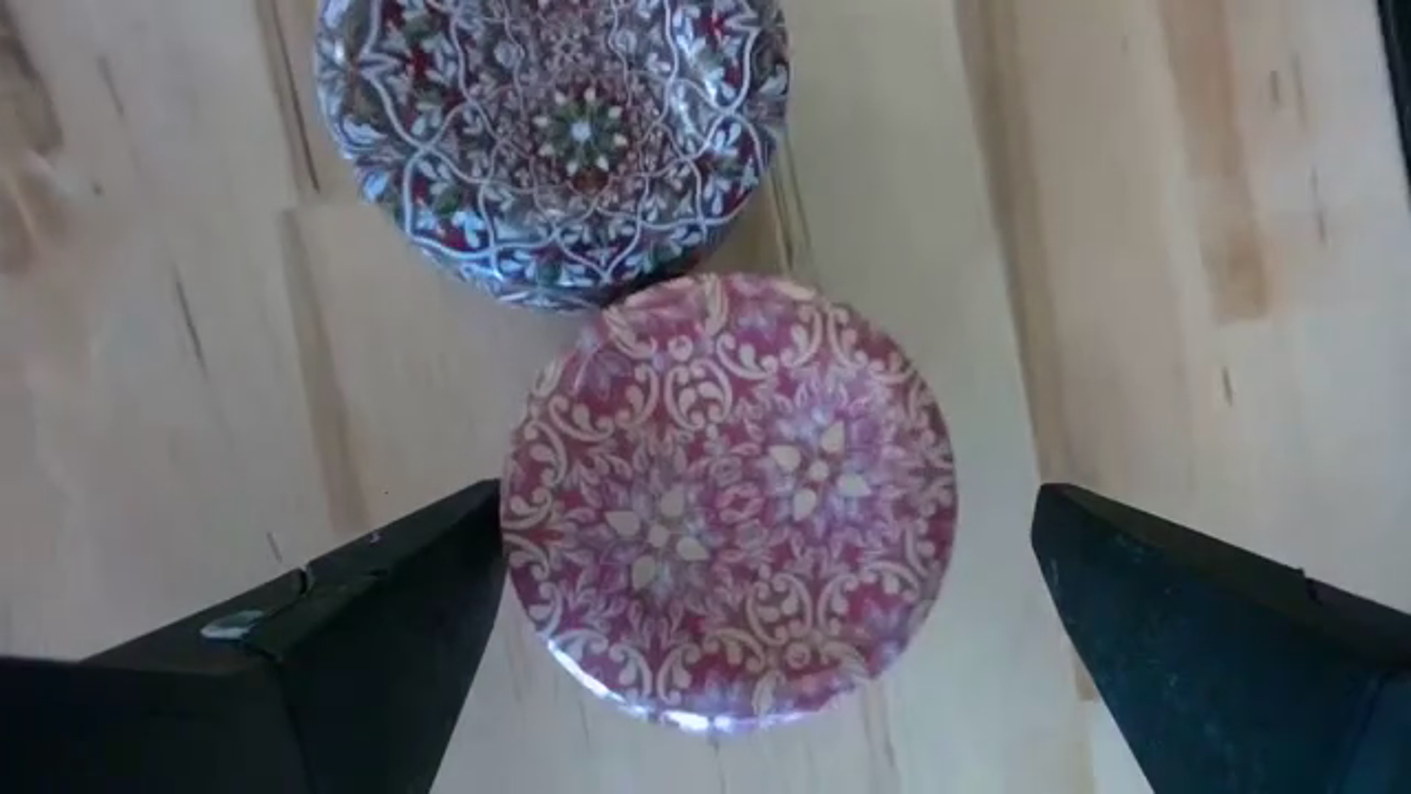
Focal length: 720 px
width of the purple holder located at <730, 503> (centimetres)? ~6.0 cm
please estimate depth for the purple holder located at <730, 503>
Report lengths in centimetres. ~9.3 cm
